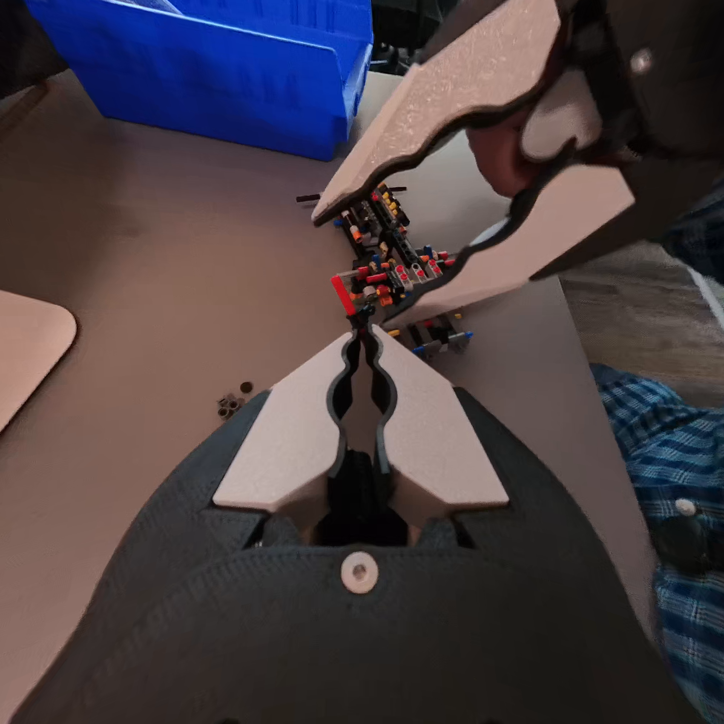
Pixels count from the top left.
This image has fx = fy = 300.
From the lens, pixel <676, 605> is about eighteen centimetres away.
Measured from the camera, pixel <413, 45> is one hundred fifty-two centimetres away.
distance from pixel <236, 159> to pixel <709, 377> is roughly one hundred eighty-two centimetres
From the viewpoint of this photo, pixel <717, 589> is seventeen centimetres away.
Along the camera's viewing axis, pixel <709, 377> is one hundred twenty-four centimetres out.
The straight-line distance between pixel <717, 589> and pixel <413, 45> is two hundred nineteen centimetres.
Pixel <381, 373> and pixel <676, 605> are twenty-four centimetres apart.
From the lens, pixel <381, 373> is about ten centimetres away.
